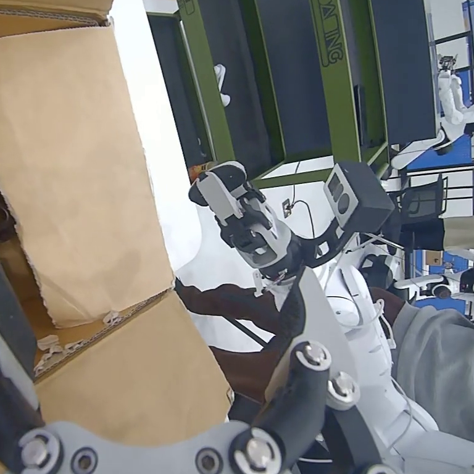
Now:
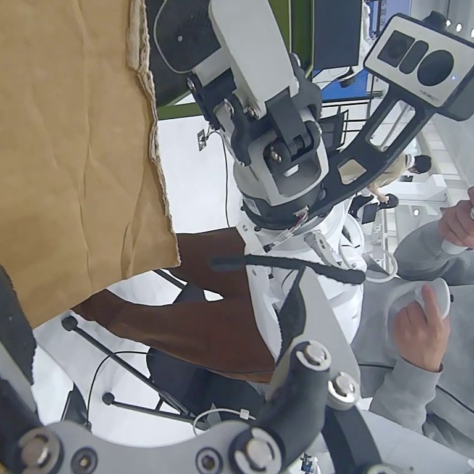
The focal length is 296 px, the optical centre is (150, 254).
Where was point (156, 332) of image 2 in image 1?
[240, 374]
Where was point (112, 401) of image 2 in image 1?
hidden
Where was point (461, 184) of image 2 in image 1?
out of view
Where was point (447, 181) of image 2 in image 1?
out of view
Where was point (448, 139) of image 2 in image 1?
out of view
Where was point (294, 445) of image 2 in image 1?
on the gripper
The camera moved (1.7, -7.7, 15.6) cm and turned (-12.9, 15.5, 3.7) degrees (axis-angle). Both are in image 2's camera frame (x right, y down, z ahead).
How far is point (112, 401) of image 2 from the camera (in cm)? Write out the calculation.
In image 1: hidden, so can't triangulate
Estimated depth ≈ 124.4 cm
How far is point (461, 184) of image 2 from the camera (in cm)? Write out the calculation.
In image 1: out of view, so can't triangulate
Estimated depth ≈ 420.2 cm
